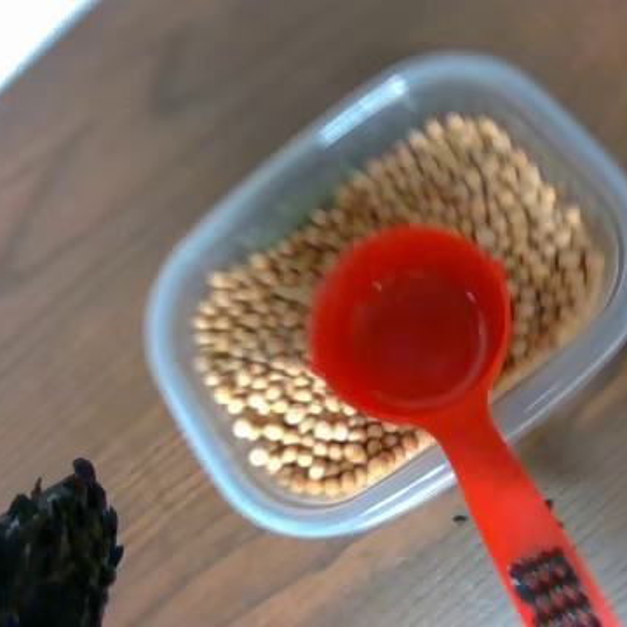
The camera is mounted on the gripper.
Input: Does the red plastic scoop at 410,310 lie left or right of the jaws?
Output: Right.
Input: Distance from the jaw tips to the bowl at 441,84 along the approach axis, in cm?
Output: 14 centimetres.
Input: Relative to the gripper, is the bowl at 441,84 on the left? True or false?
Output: False.
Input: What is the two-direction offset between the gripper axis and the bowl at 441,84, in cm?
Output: 2 centimetres to the right, then 6 centimetres up.
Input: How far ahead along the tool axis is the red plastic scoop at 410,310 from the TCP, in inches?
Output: 4 inches.
